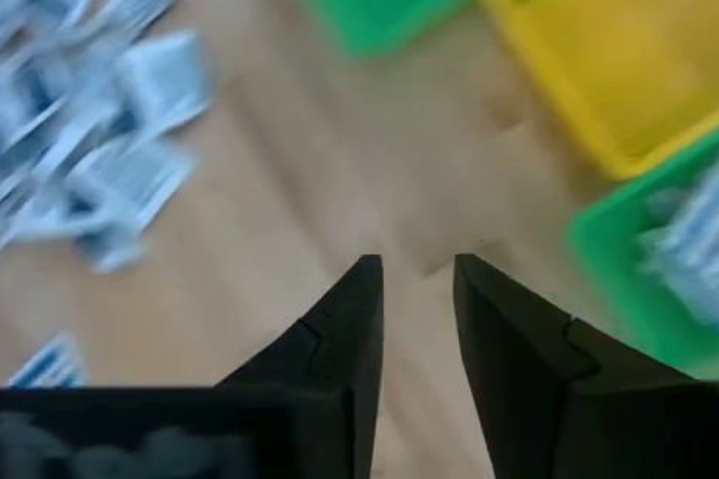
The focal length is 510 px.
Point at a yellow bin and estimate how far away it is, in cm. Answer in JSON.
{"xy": [666, 13], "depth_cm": 26.9}
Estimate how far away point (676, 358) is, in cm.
26.0
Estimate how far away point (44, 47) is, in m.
0.28
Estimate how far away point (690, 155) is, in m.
0.24
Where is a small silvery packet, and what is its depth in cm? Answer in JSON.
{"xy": [162, 64], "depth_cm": 28.8}
